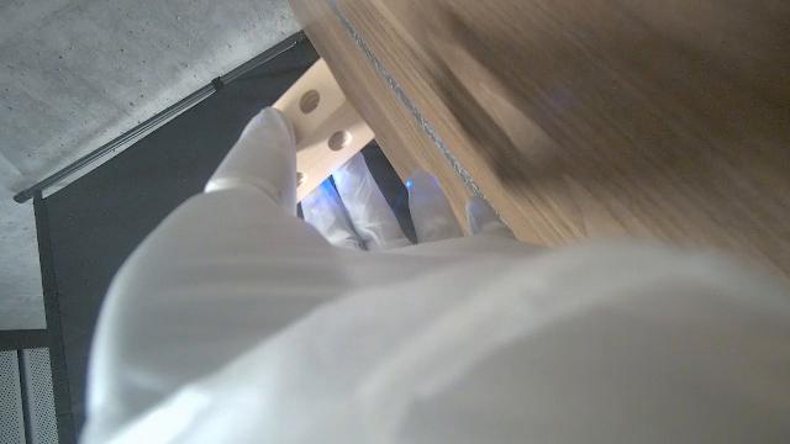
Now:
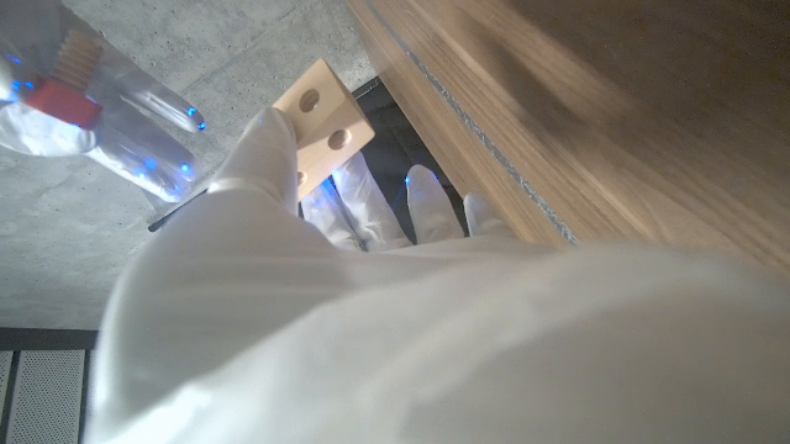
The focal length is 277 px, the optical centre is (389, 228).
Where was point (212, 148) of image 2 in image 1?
[100, 99]
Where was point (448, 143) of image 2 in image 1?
[367, 96]
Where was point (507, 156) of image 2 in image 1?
[409, 96]
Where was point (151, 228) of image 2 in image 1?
[18, 198]
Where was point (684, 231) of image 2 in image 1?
[522, 134]
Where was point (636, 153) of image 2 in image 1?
[486, 63]
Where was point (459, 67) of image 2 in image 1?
[361, 0]
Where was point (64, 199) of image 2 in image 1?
out of view
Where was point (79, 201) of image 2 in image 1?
out of view
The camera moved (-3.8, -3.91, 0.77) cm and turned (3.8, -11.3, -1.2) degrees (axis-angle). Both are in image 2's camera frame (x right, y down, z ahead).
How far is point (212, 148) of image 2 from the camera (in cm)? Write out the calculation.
Match in image 1: (100, 99)
Lens distortion: small, but non-square pixels can throw off triangulation
Estimated depth ≈ 82.5 cm
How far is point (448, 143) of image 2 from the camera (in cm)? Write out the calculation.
Match in image 1: (367, 96)
Lens distortion: small, but non-square pixels can throw off triangulation
Estimated depth ≈ 44.8 cm
